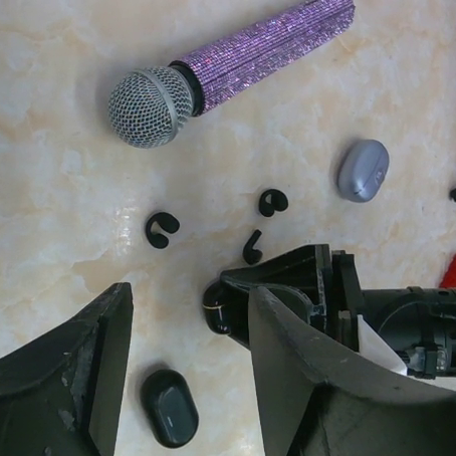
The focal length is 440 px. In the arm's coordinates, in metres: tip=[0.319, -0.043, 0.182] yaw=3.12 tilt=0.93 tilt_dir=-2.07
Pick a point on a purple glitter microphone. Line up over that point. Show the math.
Purple glitter microphone: pixel (163, 94)
Where the gripper would land: (56, 252)
Offset right in the image ≈ 0.052 m
Offset up in the image ≈ 0.099 m
Image right, in the arm's axes = (cos(yaw), sin(yaw)) = (cos(3.12), sin(3.12)) = (-1.000, 0.022)
Image up, in the arm's axes = (-sin(yaw), cos(yaw)) = (-0.022, -1.000)
Move = offset right · image right + offset up · image up = 0.052 · (-1.000, 0.022) + 0.099 · (-0.022, -1.000) = (-0.054, -0.098) m
Goal = tip + move = (0.319, -0.043) + (-0.054, -0.098) = (0.265, -0.141) m
Distance to move = √((-0.054)² + (-0.098)²) = 0.112 m
Lined up to begin with (within 0.02 m)? 0.112 ≥ 0.02, so no
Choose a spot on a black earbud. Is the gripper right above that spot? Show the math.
Black earbud: pixel (169, 225)
Where the gripper would land: (56, 252)
Offset right in the image ≈ 0.081 m
Offset up in the image ≈ 0.018 m
Image right, in the arm's axes = (cos(yaw), sin(yaw)) = (cos(3.12), sin(3.12)) = (-1.000, 0.022)
Image up, in the arm's axes = (-sin(yaw), cos(yaw)) = (-0.022, -1.000)
Move = offset right · image right + offset up · image up = 0.081 · (-1.000, 0.022) + 0.018 · (-0.022, -1.000) = (-0.081, -0.016) m
Goal = tip + move = (0.319, -0.043) + (-0.081, -0.016) = (0.238, -0.059) m
Distance to move = √((-0.081)² + (-0.016)²) = 0.083 m
Lined up (within 0.02 m)? 0.083 ≥ 0.02, so no
